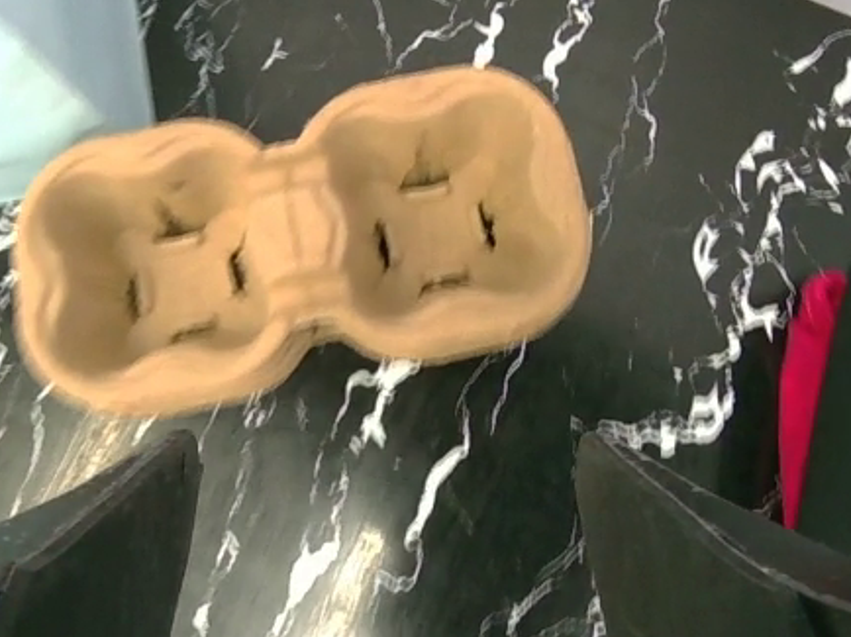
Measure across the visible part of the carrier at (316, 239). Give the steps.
Real span ≈ 21.5 cm
Edge pixels: (14, 300), (581, 187)
Apparent span = √((581 − 14)² + (300 − 187)²) = 578 px
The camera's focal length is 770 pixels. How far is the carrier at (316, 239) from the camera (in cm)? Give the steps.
Distance from the camera = focal length × real span / apparent span = 770 × 21.5 / 578 = 28.6 cm
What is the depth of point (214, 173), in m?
0.304
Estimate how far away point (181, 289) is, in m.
0.324
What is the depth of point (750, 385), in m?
0.349
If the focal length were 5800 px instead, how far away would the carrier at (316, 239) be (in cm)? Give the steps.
Distance from the camera = focal length × real span / apparent span = 5800 × 21.5 / 578 = 215.7 cm
